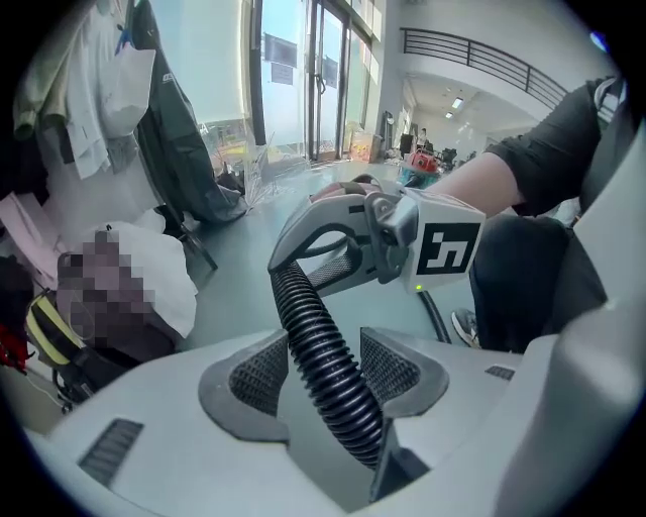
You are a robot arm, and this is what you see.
- depth at the hose near (x=329, y=364) (millimetres): 88
